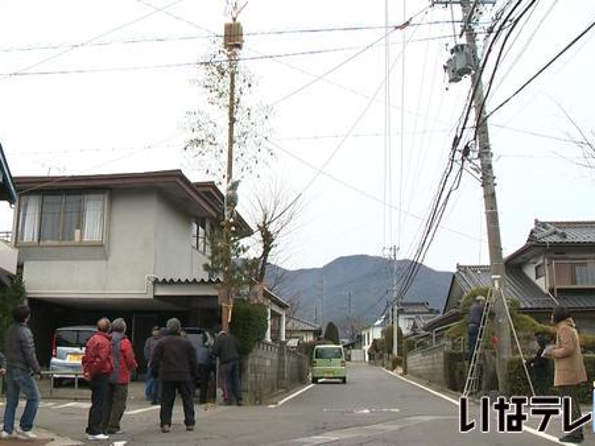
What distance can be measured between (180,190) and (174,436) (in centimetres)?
1256

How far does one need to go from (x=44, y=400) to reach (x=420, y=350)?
66.9 feet

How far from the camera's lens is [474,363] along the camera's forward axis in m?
18.3

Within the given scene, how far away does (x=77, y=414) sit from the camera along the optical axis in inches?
530

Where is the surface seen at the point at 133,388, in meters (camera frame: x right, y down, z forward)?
(-4.72, 4.77, 20.55)

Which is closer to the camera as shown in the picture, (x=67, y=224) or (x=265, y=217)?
(x=67, y=224)

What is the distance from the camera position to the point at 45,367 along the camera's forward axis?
23.8 meters

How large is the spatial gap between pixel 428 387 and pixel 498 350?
9.04 metres

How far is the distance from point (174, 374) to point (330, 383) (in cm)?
2224

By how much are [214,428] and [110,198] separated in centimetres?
1195

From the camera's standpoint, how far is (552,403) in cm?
890

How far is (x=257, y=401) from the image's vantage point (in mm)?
17307

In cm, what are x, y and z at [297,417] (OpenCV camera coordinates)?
(0, 362, 1335)

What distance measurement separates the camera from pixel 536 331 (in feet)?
68.8

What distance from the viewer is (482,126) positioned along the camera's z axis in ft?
58.0

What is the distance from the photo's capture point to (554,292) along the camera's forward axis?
31.2 m

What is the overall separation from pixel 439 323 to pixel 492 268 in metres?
23.9

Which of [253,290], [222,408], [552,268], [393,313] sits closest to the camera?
[222,408]

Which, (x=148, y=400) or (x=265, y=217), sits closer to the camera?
(x=148, y=400)

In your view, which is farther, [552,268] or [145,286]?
[552,268]

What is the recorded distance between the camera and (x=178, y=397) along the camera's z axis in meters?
18.3

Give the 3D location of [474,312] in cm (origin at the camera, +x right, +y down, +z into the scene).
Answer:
(450, 227, 1844)

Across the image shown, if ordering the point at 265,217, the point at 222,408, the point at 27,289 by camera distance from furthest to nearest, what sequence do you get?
the point at 265,217 → the point at 27,289 → the point at 222,408
